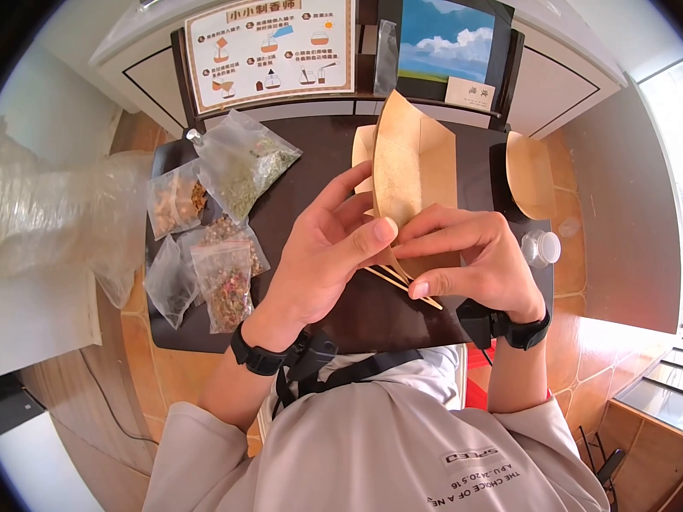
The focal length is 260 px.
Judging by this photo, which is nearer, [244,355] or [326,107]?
[244,355]

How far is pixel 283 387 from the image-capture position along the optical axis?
0.388m

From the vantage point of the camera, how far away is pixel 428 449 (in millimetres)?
182

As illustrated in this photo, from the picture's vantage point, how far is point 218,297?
14.11 inches

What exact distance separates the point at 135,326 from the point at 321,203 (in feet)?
4.611

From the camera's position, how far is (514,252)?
172 mm

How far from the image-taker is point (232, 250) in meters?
0.381

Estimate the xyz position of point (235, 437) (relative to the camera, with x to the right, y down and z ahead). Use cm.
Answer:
(-13.5, 22.0, 24.7)

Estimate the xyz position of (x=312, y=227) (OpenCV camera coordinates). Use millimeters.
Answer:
(-22, -22, 202)

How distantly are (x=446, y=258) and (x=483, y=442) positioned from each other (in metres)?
0.193

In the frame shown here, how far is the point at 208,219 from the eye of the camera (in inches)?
16.25

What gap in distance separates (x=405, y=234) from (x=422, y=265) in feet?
0.142

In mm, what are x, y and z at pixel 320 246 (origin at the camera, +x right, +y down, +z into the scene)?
(-16, -7, 198)

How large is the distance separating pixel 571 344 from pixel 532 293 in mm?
1504

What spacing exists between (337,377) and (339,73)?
0.506 m

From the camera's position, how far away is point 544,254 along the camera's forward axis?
1.139 feet

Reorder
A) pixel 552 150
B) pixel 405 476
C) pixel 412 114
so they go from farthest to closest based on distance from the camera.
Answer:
1. pixel 552 150
2. pixel 412 114
3. pixel 405 476

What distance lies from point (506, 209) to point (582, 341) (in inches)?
57.89

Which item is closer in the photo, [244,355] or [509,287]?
[509,287]

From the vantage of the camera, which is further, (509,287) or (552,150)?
(552,150)

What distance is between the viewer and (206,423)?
0.751 ft

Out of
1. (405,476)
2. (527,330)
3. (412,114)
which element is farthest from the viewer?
(412,114)

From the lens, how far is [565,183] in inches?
46.62
